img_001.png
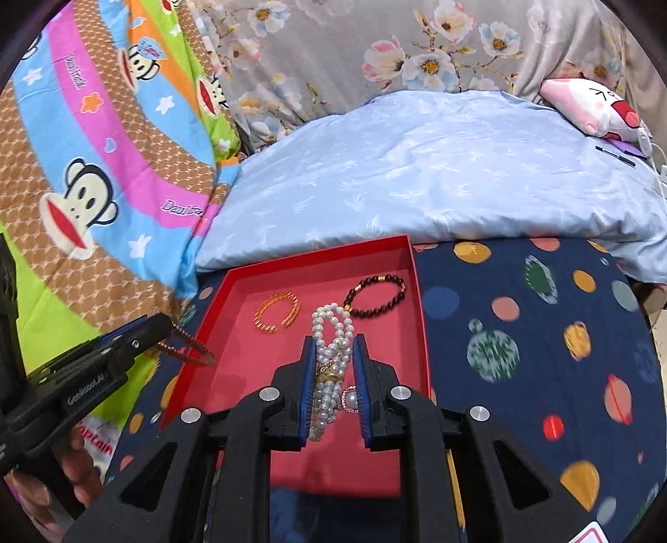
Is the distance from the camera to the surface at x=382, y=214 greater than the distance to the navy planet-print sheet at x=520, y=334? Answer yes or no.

yes

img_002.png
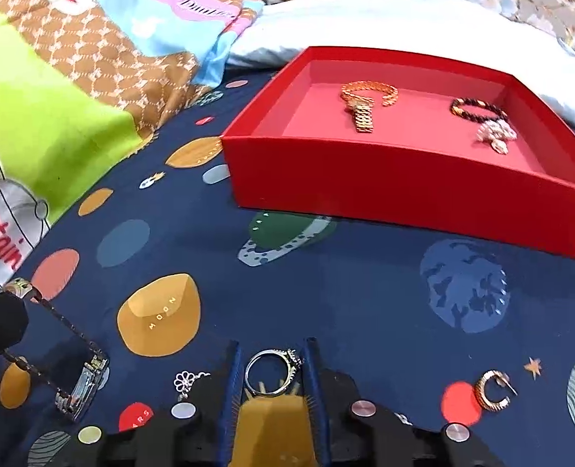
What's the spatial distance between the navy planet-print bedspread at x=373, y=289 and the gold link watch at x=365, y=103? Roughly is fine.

The segment joining the navy planet-print bedspread at x=373, y=289 and the gold link watch at x=365, y=103 has a length of 8 inches.

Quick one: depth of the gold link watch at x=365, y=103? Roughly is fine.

From the look of it, the gold link watch at x=365, y=103 is 11 inches from the camera.

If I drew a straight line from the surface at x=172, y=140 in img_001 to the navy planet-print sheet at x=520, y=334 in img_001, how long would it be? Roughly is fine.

The Euclidean distance from the surface at x=172, y=140 in img_001 to the navy planet-print sheet at x=520, y=334 in img_001 measures 33 inches.

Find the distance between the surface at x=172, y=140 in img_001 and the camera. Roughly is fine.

The camera sees the surface at x=172, y=140 in img_001 at a depth of 21 inches.

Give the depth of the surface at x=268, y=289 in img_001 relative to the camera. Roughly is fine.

The distance from the camera to the surface at x=268, y=289 in img_001 is 14 inches.

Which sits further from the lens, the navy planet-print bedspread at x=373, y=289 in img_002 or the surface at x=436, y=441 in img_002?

Comparing how far the surface at x=436, y=441 in img_002 and the navy planet-print bedspread at x=373, y=289 in img_002 are from the camera, the farther is the navy planet-print bedspread at x=373, y=289 in img_002.

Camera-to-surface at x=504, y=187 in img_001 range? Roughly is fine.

Looking through the camera, the surface at x=504, y=187 in img_001 is about 12 inches away.

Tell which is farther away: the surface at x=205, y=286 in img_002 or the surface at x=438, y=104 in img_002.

For the surface at x=205, y=286 in img_002 versus the surface at x=438, y=104 in img_002, the deeper object is the surface at x=438, y=104 in img_002.

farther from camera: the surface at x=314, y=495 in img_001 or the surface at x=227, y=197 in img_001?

Between the surface at x=314, y=495 in img_001 and the surface at x=227, y=197 in img_001, the greater distance from the camera belongs to the surface at x=227, y=197 in img_001.

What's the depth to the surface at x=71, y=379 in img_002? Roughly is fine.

The surface at x=71, y=379 in img_002 is at a depth of 5 inches.

